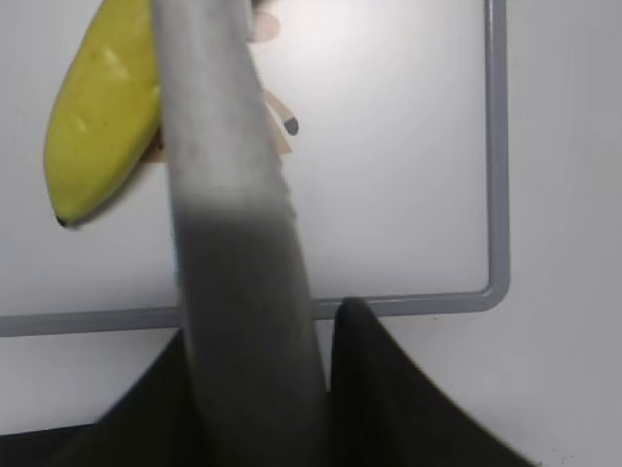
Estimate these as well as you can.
**Now find how far point (x=435, y=376) is from point (x=480, y=120). In centimeters, please. Don't use digits.**
ten centimetres

**Now find how far point (x=223, y=372) is from point (x=595, y=234). In centimeters, please. Don't use digits.**
nineteen centimetres

**Now find how far point (x=613, y=329) is from point (x=600, y=126). In centimeters, please. Don't use digits.**
eight centimetres

**What's the range from the camera to point (x=22, y=74) (centimeters)? Don't use digits.**
twenty-one centimetres

**depth of point (x=613, y=329)
In centimeters, please. Don't use digits.**
twenty-four centimetres

**From the camera's point of view, is point (x=600, y=126) more than 40 centimetres away? Write 1 for yes and 0 for no.**
0

**what depth is point (x=480, y=120) at
In centimeters, please. Don't use digits.**
twenty-two centimetres

**Pick the farther one: point (x=223, y=372) or point (x=435, y=376).**
point (x=435, y=376)

